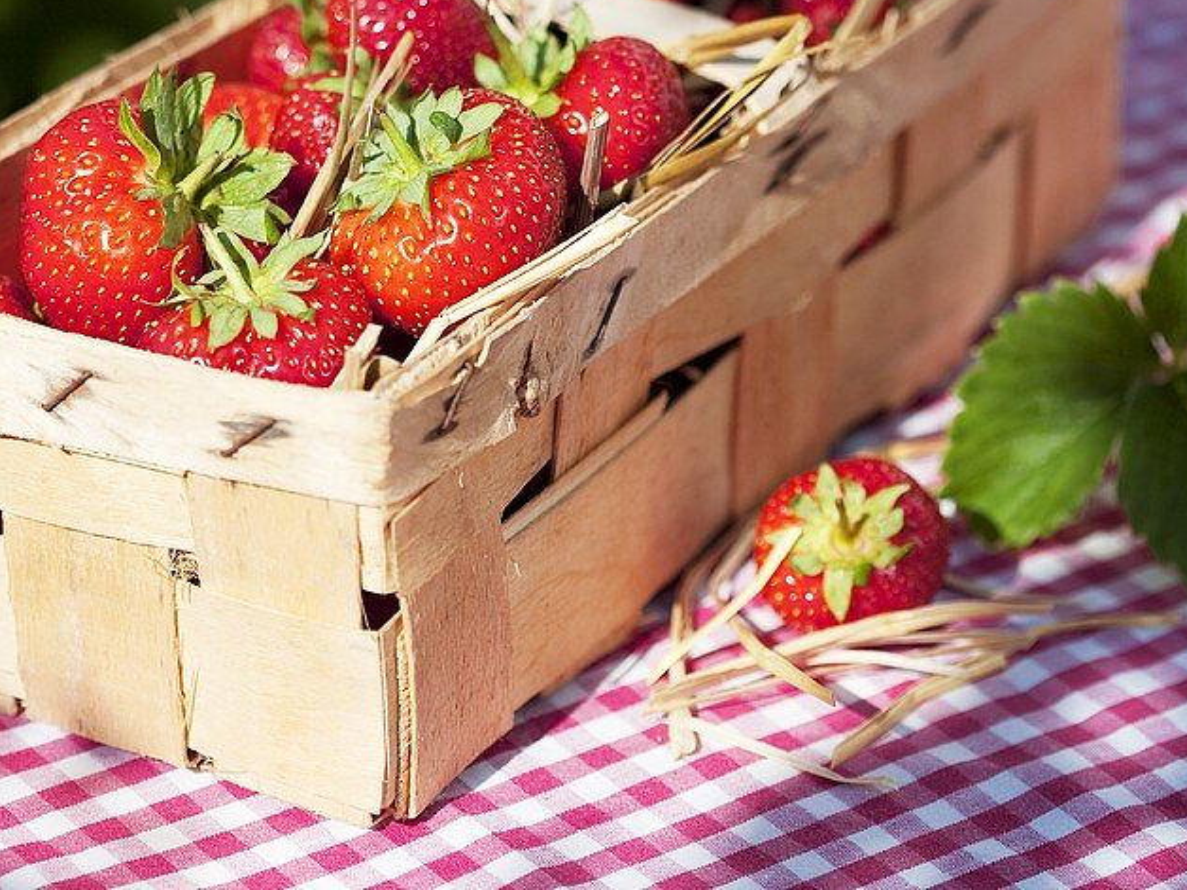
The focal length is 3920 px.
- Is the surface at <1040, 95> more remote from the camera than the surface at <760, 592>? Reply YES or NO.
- YES
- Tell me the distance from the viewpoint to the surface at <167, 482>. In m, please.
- 0.556 metres
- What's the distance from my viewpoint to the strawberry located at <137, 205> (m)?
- 0.570 metres
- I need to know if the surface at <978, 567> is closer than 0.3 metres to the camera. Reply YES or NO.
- NO
